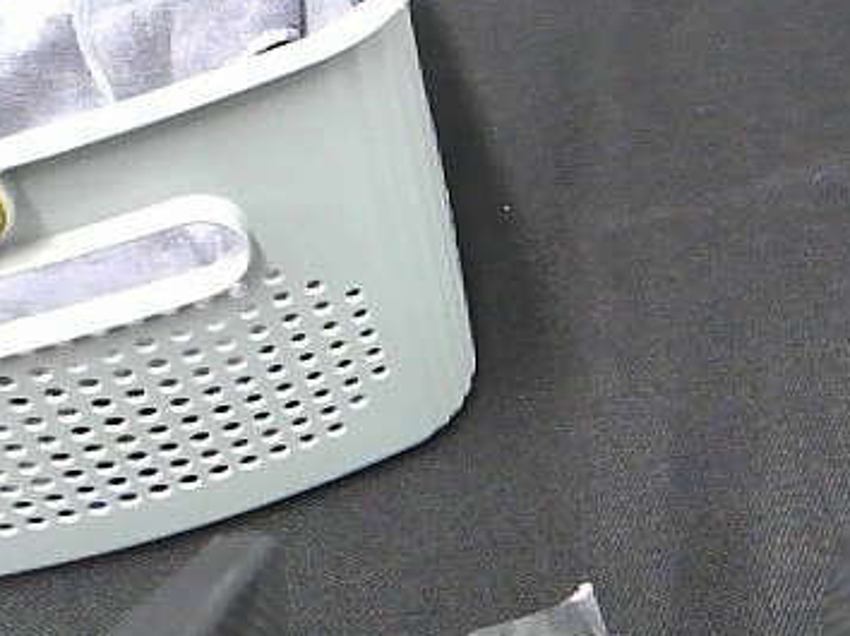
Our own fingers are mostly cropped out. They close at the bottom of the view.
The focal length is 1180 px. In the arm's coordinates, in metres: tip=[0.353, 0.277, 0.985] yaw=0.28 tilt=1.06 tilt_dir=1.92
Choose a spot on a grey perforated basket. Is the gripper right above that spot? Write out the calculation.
Grey perforated basket: pixel (150, 406)
Where the gripper would land: below the image
Error right in the image ~ -0.142 m
Error up in the image ~ 0.161 m
Image right, in the arm's axes = (cos(yaw), sin(yaw)) = (cos(0.28), sin(0.28)) = (0.961, 0.276)
Image up, in the arm's axes = (-sin(yaw), cos(yaw)) = (-0.276, 0.961)
Move = error right * image right + error up * image up = -0.142 * (0.961, 0.276) + 0.161 * (-0.276, 0.961) = (-0.181, 0.116) m
New position = tip + move = (0.353, 0.277) + (-0.181, 0.116) = (0.172, 0.393) m
Length of the move = sqrt((-0.181)**2 + 0.116**2) = 0.215 m
Lined up (within 0.02 m)? 0.215 >= 0.02, so no
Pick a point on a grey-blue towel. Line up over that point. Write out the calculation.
Grey-blue towel: pixel (54, 22)
Where the gripper would land: below the image
Error right in the image ~ -0.214 m
Error up in the image ~ 0.338 m
Image right, in the arm's axes = (cos(yaw), sin(yaw)) = (cos(0.28), sin(0.28)) = (0.961, 0.276)
Image up, in the arm's axes = (-sin(yaw), cos(yaw)) = (-0.276, 0.961)
Move = error right * image right + error up * image up = -0.214 * (0.961, 0.276) + 0.338 * (-0.276, 0.961) = (-0.299, 0.266) m
New position = tip + move = (0.353, 0.277) + (-0.299, 0.266) = (0.054, 0.543) m
Length of the move = sqrt((-0.299)**2 + 0.266**2) = 0.400 m
Lined up already (within 0.02 m)? 0.400 >= 0.02, so no
